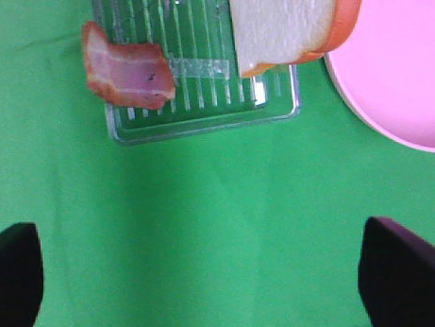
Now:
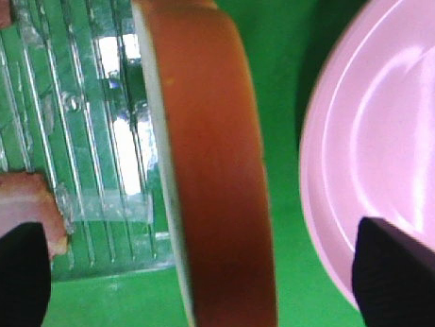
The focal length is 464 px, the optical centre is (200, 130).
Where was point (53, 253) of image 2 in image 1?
[164, 99]
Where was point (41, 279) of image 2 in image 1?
on the gripper
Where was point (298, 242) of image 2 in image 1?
[316, 97]
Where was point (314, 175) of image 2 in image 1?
hidden
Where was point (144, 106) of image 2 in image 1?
[224, 3]
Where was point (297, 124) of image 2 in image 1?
hidden
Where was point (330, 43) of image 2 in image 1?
out of view
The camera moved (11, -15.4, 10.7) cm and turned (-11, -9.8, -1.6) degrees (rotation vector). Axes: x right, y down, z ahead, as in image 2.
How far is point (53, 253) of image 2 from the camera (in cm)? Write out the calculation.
Same point in image 1: (164, 99)
Lens distortion: small
With the camera's turn undone = (164, 99) rotated by (11, 9.8, 1.6) degrees = (246, 7)
Parallax in y = 7 − 253 = -246 px
Pixels from centre = 7 − 130 = -123 px
Depth = (focal length × move down − pixels from centre × move ahead) ÷ parallax = (464 × (-15.4) − (-123) × 10.7) ÷ (-246) = (-7145.6 − (-1316.1)) ÷ (-246) = -5829.5 ÷ (-246) = 23.7 cm
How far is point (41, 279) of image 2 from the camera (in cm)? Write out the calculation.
Same point in image 1: it moves with the camera, so can't triangulate
Estimated depth ≈ 11.3 cm
